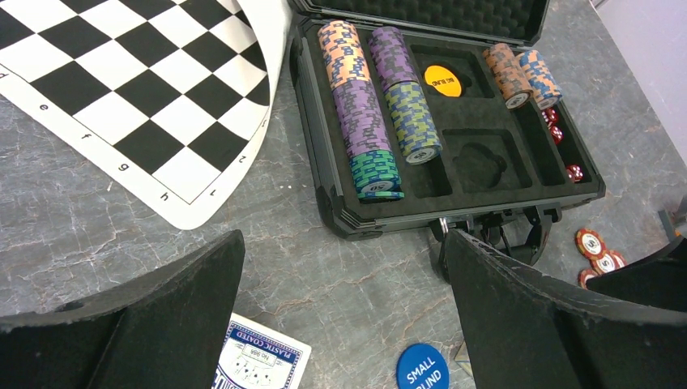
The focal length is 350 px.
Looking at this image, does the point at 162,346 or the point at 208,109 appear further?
the point at 208,109

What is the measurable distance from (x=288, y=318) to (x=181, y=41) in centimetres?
27.1

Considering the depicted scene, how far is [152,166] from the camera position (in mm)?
274

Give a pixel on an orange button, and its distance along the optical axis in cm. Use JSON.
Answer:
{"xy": [443, 80], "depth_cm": 39.3}

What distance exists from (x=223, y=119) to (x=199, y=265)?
236 mm

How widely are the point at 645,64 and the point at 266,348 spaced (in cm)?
85.0

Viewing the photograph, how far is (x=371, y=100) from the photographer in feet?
0.96

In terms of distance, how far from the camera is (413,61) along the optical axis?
1.150 feet

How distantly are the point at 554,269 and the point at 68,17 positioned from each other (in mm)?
534

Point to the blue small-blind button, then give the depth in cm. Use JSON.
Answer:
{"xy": [422, 369], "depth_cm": 28.8}

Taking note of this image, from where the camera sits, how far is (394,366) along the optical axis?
0.932 ft

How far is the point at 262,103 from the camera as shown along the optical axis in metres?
0.33

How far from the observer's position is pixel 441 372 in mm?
293

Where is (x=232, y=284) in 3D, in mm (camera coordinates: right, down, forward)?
(-45, 34, 134)

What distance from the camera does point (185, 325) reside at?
0.310 feet

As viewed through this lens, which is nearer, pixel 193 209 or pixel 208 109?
pixel 193 209

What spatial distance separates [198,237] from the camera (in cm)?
26.8

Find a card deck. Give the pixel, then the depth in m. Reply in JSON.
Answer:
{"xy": [259, 365], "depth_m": 0.233}

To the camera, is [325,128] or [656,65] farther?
[656,65]

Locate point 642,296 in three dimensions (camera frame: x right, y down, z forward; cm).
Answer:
(26.5, 9.1, 31.4)
